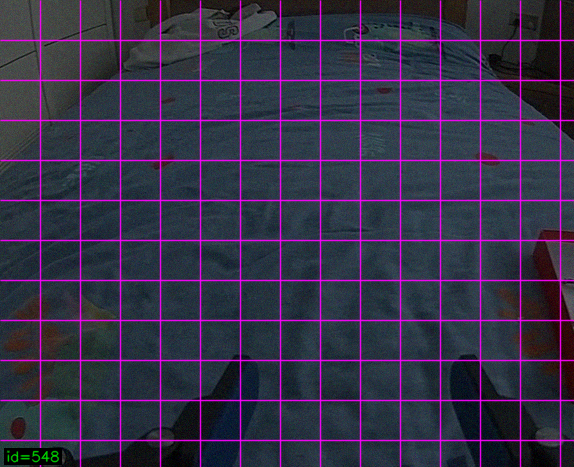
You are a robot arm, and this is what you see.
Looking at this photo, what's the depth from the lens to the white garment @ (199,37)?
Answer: Around 53 in.
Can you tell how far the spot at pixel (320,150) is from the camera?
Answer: Roughly 24 in from the viewpoint.
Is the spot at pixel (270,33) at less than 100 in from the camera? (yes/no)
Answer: yes
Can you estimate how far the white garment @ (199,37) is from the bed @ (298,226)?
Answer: Somewhere around 48 in.
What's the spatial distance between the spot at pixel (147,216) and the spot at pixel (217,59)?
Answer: Somewhere around 37 in.
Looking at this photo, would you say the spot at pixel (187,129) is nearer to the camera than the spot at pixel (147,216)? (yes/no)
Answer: no
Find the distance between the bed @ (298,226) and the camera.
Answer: Close to 18 in.
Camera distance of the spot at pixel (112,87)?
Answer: I'd estimate 46 in.
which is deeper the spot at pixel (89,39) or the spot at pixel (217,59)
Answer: The spot at pixel (89,39) is more distant.
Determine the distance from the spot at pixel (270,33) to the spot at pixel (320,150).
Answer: My estimate is 39 in.
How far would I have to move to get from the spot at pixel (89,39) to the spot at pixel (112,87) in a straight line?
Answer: Approximately 29 in.
